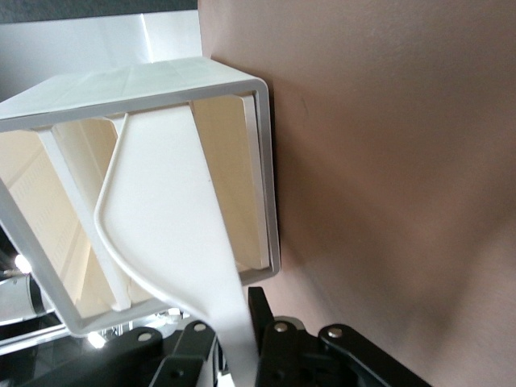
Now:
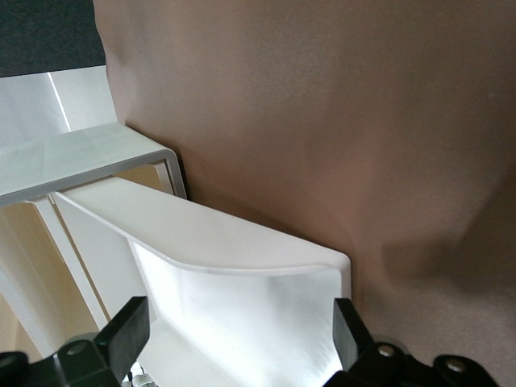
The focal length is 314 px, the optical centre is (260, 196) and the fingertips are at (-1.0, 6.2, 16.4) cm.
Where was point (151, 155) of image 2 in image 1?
[240, 84]
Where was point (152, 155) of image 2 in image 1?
[241, 84]
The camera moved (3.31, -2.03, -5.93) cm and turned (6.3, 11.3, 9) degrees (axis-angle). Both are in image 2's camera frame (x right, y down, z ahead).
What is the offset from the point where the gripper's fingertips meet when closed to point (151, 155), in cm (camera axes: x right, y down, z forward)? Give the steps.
Match in image 1: (240, 84)
Lens distortion: small
Corrected for the turn = (240, 84) rotated by (-6.3, -11.3, -9) degrees = (163, 128)
Disparity in y = 128 - 155 = -27 px
Pixels from centre = 128 - 196 = -68 px
Depth = (focal length · move down - pixels from centre · move ahead) / disparity = (314 · (-2.03) - (-68) · (-5.93)) / (-27) = (-637.42 - 403.24) / (-27) = -1040.66 / (-27) = 38.5 cm
Right of the camera ≈ -13.4 cm
Down from the camera ≈ -5.2 cm
From the fingertips = (right, down, depth) - fingertips = (-13.4, -5.2, 38.5) - (-1.0, 6.2, 16.4) = (-12.4, -11.4, 22.1) cm
Is that point where the fingertips would close? no
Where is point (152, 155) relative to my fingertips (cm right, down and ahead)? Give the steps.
Match in image 1: (241, 84)
Lens distortion: small
Corrected for the turn = (241, 84) rotated by (-6.3, -11.3, -9) degrees = (164, 127)
Disparity in y = 127 - 155 = -28 px
Pixels from centre = 127 - 196 = -69 px
Depth = (focal length · move down - pixels from centre · move ahead) / disparity = (314 · (-2.03) - (-69) · (-5.93)) / (-28) = (-637.42 - 409.17) / (-28) = -1046.59 / (-28) = 37.4 cm
Right of the camera = (x - centre x) · depth / focal length = (152 - 260) · 37.4 / 314 = -12.9 cm
Down from the camera = (y - centre y) · depth / focal length = (155 - 196) · 37.4 / 314 = -4.9 cm
From the fingertips = (right, down, depth) - fingertips = (-12.9, -4.9, 37.4) - (-1.0, 6.2, 16.4) = (-11.9, -11.1, 21.0) cm
Is that point where the fingertips would close? no
